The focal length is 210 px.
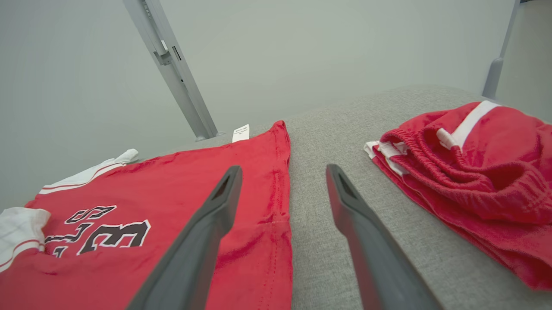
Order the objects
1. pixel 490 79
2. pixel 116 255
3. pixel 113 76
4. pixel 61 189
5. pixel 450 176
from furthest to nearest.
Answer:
pixel 490 79, pixel 113 76, pixel 61 189, pixel 116 255, pixel 450 176

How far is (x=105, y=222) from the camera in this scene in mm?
235

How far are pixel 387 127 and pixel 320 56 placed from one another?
0.40 meters

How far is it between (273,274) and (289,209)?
65 mm

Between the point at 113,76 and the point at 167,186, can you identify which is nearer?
the point at 167,186

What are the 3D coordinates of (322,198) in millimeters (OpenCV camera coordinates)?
(45, 42, 196)

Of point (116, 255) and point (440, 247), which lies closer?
point (440, 247)

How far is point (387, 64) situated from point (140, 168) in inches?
26.66

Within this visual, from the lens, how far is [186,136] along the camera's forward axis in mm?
688

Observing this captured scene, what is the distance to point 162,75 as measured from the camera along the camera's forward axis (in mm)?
582

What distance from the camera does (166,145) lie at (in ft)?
2.29

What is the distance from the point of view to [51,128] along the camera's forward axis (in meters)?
0.63

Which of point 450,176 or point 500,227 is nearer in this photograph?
point 500,227

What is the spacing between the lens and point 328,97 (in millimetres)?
653

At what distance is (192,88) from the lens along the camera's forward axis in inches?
23.85

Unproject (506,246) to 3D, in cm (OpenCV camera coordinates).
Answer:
(13.1, 5.3, 11.2)

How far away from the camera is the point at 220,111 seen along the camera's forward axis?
65.1 centimetres

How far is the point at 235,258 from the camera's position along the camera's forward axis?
15.0 cm

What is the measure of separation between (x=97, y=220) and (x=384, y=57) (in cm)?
73.3

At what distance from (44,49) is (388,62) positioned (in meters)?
0.93

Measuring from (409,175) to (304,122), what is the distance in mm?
181

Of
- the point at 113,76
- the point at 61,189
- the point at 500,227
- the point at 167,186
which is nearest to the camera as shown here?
the point at 500,227

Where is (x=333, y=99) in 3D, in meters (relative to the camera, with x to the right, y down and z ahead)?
(0.185, -0.168, 0.659)
